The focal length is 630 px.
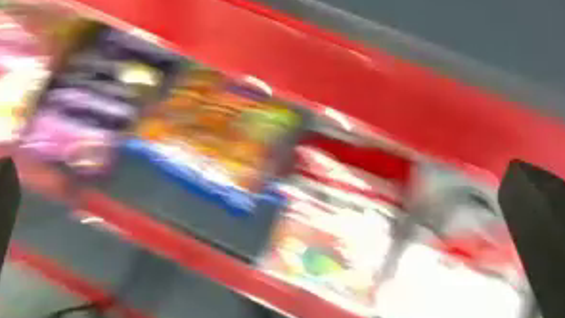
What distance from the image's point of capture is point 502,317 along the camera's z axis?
2.121 ft

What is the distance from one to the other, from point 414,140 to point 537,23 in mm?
72

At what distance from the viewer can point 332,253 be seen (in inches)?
25.92

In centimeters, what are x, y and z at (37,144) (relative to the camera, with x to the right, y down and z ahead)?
(-28.0, -1.6, 69.3)

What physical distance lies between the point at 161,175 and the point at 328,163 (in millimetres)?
182

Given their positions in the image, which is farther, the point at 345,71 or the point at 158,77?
the point at 158,77

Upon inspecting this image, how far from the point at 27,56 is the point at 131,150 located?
0.173m

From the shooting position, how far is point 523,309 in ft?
2.124

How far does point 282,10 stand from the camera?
11.62 inches

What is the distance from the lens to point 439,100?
0.293m

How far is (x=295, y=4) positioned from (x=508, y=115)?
10.5 centimetres

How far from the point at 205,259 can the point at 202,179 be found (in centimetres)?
8.9

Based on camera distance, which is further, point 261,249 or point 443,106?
point 261,249

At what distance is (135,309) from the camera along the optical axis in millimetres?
1021

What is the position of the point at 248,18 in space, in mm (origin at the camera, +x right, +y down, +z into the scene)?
(-18, -65, 299)

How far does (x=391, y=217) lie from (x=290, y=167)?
0.385 feet

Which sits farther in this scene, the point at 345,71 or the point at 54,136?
the point at 54,136

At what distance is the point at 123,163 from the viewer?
69.6 centimetres

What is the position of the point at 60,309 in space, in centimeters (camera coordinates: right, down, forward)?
(-39.8, 26.9, 107.3)

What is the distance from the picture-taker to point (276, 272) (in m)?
0.658

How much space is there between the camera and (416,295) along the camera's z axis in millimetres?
650
